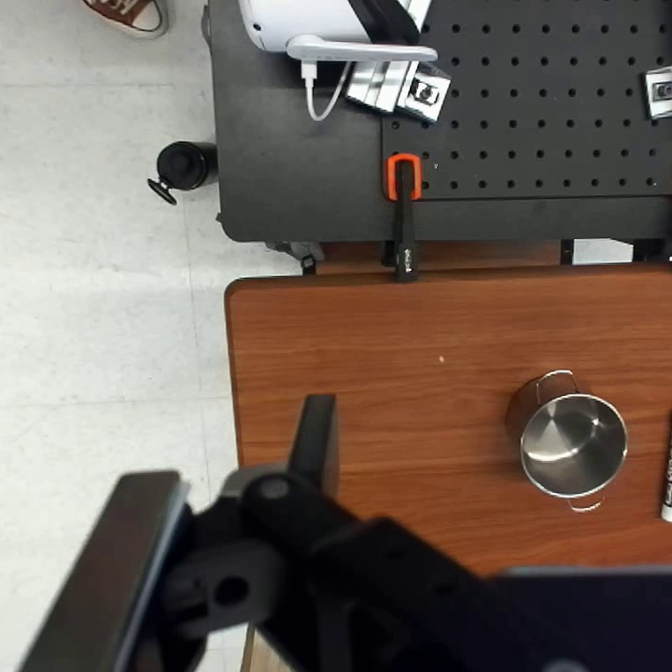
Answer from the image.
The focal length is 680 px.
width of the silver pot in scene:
0.115 metres
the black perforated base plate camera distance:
0.608 metres
